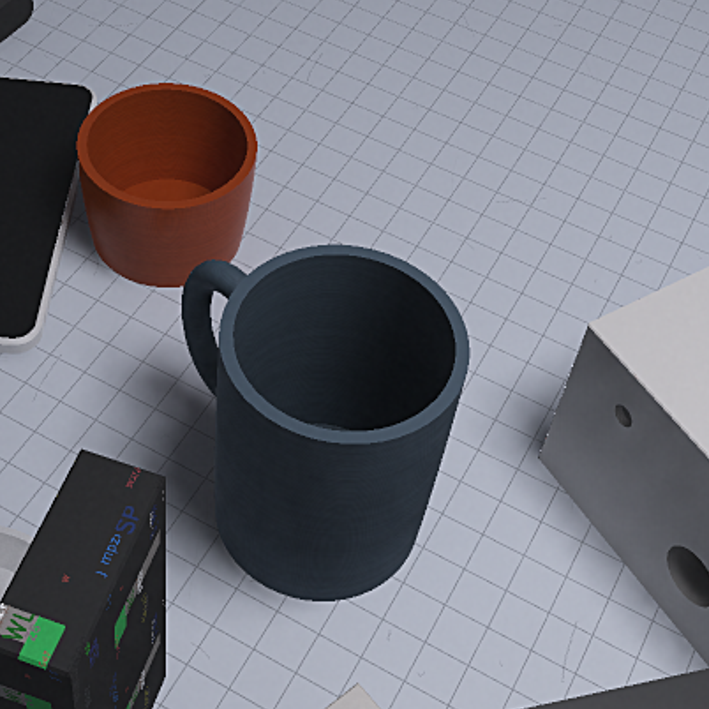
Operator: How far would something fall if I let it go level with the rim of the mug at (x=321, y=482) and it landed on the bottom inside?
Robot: approx. 0.09 m
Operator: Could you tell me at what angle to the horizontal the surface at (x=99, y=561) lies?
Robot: approx. 0 degrees
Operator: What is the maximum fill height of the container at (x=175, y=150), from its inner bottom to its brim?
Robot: approx. 0.05 m
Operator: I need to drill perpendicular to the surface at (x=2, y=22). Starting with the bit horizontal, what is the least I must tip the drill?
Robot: approx. 1 degree
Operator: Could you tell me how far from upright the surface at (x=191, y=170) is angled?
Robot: approx. 7 degrees
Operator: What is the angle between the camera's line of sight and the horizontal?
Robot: approx. 52 degrees
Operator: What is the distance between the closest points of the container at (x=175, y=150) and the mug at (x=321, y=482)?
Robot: approx. 0.04 m
